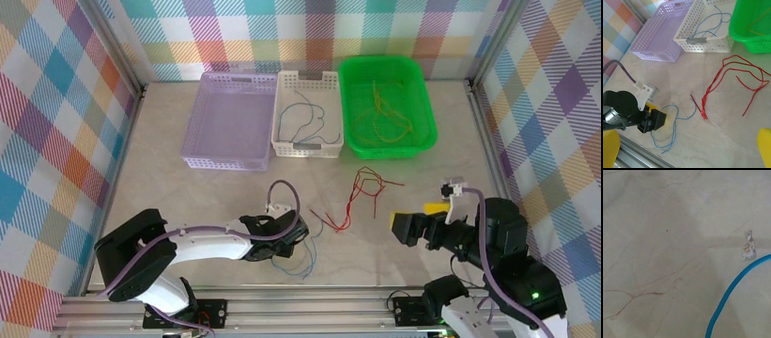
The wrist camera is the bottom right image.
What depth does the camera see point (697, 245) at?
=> Approximately 9.4 centimetres.
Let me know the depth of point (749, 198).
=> Approximately 9.5 centimetres.
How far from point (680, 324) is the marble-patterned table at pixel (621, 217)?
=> Approximately 4.7 centimetres.
